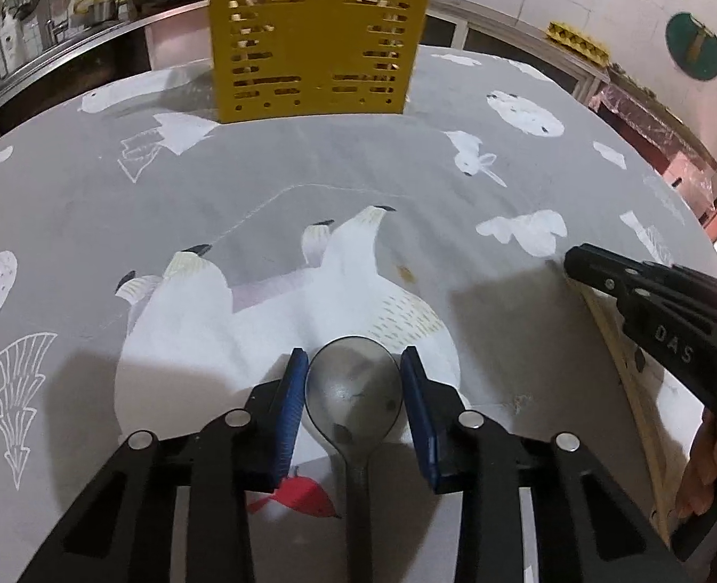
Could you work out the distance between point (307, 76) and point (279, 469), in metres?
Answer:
0.238 m
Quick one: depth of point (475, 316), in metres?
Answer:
Around 0.148 m.
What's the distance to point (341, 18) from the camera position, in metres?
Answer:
Estimated at 0.166 m.
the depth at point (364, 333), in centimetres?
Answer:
I'd say 13.6 cm.
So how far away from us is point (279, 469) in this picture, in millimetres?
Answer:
Point (279, 469) sits about 70 mm away.
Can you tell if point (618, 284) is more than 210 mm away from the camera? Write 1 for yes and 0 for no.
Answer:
0
